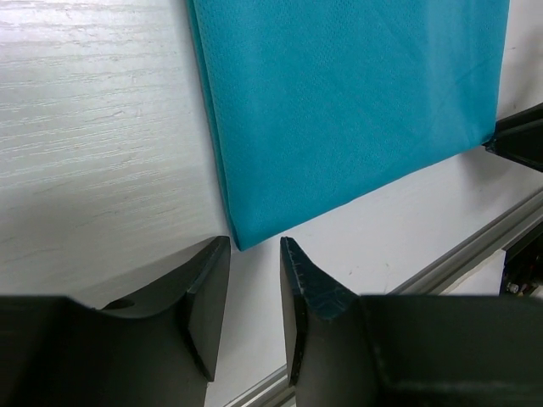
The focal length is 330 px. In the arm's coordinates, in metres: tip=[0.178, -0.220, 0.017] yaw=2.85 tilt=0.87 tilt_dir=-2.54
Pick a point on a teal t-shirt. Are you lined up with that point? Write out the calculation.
Teal t-shirt: at (348, 102)
Going straight down, the gripper lands at: (245, 240)
Offset right in the image ≈ 0.063 m
Offset up in the image ≈ 0.064 m
Image right, in the arm's axes = (cos(yaw), sin(yaw)) = (cos(2.85), sin(2.85)) = (-0.958, 0.287)
Image up, in the arm's axes = (-sin(yaw), cos(yaw)) = (-0.287, -0.958)
Move = offset right × image right + offset up × image up = 0.063 × (-0.958, 0.287) + 0.064 × (-0.287, -0.958) = (-0.079, -0.043) m
Target = tip + move = (0.178, -0.220) + (-0.079, -0.043) = (0.099, -0.263) m
Distance to move = √((-0.079)² + (-0.043)²) = 0.090 m
Lined up (within 0.02 m)? 0.090 ≥ 0.02, so no
